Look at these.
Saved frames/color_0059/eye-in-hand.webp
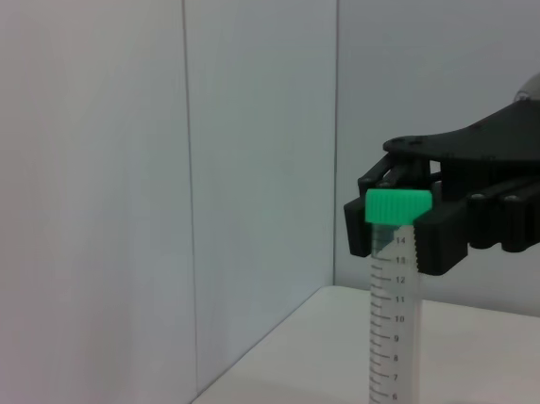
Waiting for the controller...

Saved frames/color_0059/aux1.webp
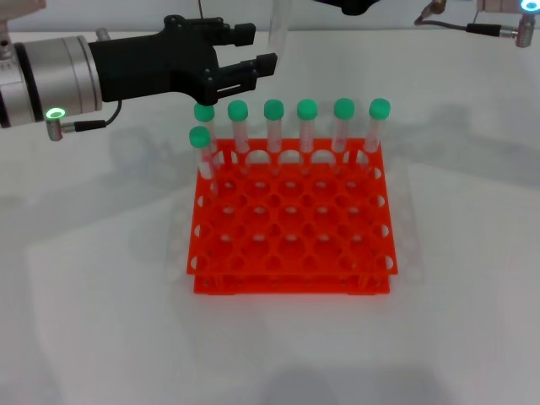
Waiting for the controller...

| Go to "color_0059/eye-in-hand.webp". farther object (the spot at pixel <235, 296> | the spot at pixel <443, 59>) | the spot at pixel <443, 59> |
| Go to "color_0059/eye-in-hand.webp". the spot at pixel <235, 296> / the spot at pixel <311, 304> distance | 21.8 cm |
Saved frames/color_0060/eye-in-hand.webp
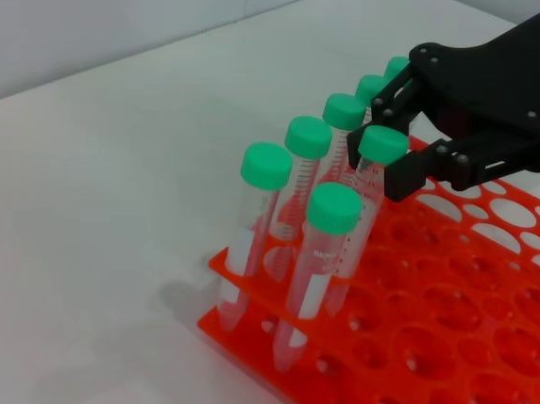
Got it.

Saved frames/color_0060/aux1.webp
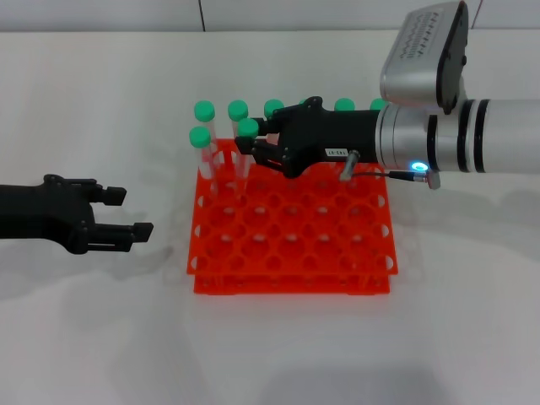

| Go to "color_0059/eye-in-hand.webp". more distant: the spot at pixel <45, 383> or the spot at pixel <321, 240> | the spot at pixel <321, 240> |
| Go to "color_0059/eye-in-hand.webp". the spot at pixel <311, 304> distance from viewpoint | 82.4 cm |
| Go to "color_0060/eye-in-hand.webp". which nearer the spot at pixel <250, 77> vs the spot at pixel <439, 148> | the spot at pixel <439, 148> |
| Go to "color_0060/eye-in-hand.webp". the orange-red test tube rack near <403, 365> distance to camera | 24.9 cm |
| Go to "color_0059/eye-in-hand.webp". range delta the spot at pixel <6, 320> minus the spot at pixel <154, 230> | -12.5 cm |
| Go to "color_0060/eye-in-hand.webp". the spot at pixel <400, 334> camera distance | 26.7 cm |
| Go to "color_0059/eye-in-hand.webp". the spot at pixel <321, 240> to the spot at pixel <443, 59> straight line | 30.2 cm |
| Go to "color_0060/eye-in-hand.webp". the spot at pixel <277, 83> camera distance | 54.3 cm |
